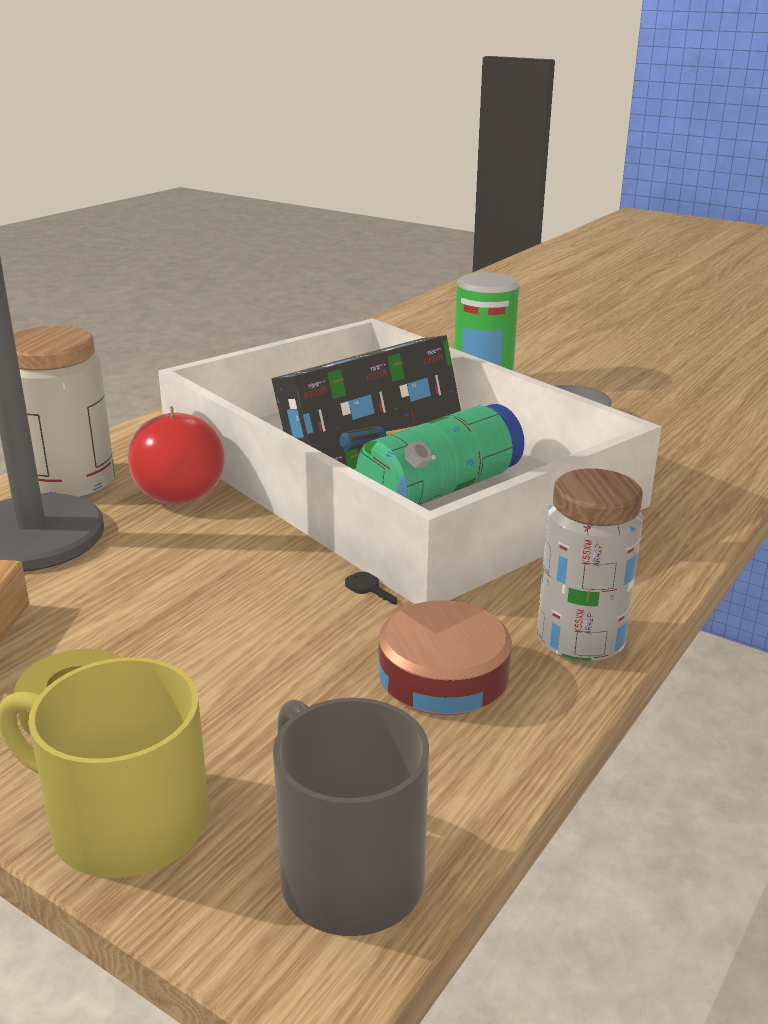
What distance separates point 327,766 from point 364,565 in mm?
271

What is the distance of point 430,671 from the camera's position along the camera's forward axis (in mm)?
620

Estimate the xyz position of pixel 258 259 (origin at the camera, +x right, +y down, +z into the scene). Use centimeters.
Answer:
(-63.2, -127.3, 515.0)

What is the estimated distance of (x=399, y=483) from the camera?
0.826 meters

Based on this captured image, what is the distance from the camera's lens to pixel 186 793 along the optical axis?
0.522m

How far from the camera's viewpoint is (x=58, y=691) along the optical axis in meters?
0.540

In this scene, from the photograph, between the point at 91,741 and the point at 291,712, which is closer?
the point at 291,712

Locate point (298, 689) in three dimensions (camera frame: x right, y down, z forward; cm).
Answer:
(-5.5, 11.4, 65.7)

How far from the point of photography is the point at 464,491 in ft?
2.956

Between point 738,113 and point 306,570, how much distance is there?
4.775 feet

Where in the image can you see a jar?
(65, 409)

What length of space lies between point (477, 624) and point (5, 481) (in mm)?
487

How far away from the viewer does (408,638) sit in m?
0.647

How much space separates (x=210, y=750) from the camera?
605 mm

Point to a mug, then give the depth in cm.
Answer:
[121, 793], 49.5 cm

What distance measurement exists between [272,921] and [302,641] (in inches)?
9.22

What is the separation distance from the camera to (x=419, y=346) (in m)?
0.950

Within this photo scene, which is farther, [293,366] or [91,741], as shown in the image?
[293,366]

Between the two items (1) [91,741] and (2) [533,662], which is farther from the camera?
(2) [533,662]
